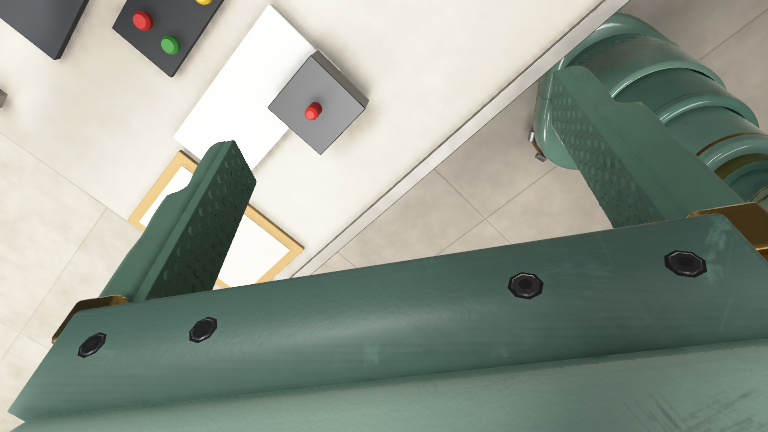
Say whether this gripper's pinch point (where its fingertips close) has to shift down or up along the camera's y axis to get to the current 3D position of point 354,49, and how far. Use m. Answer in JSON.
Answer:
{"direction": "up", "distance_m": 0.235}

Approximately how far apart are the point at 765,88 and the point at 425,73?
1.45 meters

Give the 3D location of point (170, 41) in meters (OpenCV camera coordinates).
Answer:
(-0.335, -0.274, 0.657)

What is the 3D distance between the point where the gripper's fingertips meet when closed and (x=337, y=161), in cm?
62.6

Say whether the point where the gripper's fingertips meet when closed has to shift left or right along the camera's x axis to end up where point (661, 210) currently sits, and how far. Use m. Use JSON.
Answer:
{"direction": "right", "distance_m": 0.051}

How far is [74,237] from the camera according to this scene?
2.02 metres

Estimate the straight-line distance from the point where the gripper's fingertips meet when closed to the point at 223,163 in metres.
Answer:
0.06

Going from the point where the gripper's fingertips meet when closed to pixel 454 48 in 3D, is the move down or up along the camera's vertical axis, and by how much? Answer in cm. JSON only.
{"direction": "up", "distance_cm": 23.1}

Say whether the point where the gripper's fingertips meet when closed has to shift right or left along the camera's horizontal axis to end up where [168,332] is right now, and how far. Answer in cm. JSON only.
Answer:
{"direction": "left", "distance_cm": 3.7}

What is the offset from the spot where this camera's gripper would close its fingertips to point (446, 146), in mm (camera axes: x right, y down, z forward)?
(105, -89, 570)

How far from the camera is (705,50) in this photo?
1.38 metres

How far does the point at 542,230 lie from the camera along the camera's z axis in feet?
5.79

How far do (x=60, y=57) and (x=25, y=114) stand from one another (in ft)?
0.50

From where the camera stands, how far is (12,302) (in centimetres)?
228.4

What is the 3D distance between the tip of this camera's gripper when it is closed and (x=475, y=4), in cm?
56.4

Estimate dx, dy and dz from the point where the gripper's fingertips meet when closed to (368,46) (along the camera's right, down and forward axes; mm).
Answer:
(-27, -238, 512)

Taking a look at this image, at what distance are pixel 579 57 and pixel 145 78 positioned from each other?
3.492 ft

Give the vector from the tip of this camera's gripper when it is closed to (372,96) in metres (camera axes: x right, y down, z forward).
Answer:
(-0.021, -0.170, 0.551)

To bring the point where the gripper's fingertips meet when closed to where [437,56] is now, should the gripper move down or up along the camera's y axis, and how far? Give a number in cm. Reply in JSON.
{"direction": "up", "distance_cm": 22.1}

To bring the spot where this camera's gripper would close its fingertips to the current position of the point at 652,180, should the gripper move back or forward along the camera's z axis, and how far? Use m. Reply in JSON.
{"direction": "back", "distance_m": 0.062}
